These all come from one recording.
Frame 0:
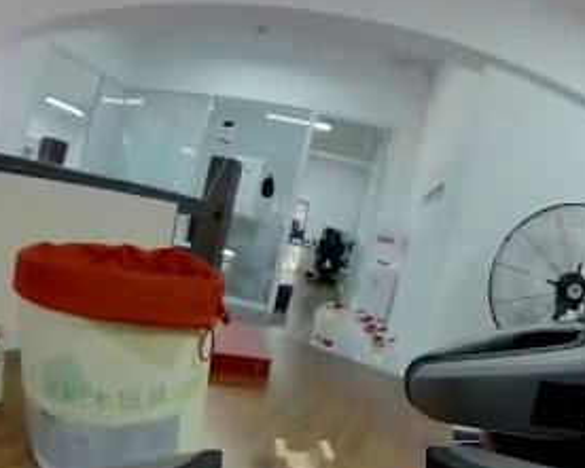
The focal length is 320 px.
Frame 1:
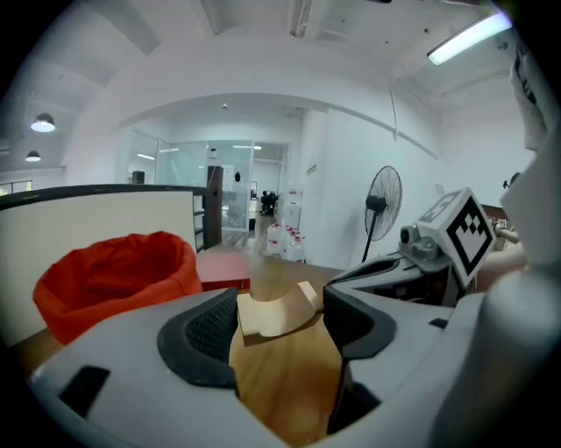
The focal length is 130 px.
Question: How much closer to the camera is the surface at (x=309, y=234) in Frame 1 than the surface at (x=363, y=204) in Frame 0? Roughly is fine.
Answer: 2.2 m

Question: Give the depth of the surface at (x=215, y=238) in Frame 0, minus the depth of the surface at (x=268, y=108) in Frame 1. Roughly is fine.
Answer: -0.9 m

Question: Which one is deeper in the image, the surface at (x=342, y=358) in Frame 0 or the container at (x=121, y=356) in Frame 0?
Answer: The surface at (x=342, y=358) in Frame 0

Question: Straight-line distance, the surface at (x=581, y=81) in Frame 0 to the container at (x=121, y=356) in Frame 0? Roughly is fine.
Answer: Around 2.3 m

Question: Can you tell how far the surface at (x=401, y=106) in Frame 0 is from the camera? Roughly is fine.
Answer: Around 3.4 m

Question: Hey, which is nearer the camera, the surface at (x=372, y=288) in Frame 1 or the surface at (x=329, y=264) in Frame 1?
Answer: The surface at (x=372, y=288) in Frame 1

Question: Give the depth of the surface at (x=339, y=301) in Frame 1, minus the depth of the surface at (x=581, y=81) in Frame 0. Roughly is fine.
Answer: -1.3 m

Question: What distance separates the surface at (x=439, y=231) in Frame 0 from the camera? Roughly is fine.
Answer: Around 1.8 m

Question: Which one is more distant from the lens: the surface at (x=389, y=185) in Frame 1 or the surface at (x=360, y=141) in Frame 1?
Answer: The surface at (x=360, y=141) in Frame 1

